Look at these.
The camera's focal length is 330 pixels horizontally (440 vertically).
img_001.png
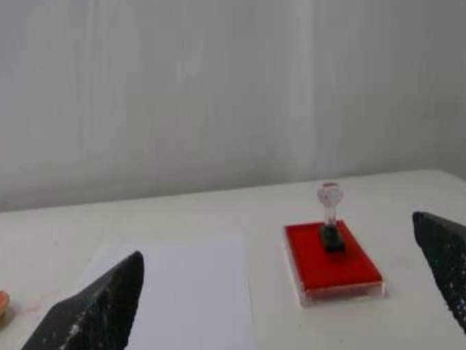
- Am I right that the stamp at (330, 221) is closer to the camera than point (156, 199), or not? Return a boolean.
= True
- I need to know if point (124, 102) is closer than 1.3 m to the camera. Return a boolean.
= True
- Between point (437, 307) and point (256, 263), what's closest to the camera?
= point (437, 307)
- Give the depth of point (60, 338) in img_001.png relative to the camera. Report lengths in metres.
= 0.079
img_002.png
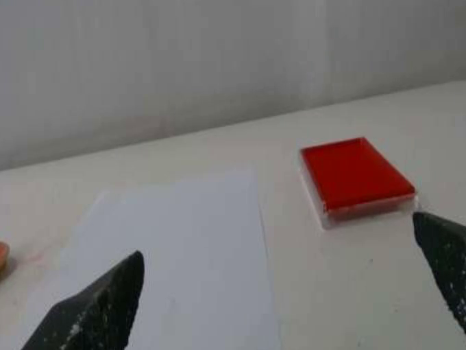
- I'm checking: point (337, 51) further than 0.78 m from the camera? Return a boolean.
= False
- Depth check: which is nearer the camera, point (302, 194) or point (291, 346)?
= point (291, 346)
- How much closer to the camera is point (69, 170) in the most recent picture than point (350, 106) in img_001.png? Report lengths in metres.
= 0.099
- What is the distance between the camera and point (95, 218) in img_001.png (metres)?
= 0.576
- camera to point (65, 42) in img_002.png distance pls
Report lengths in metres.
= 0.600
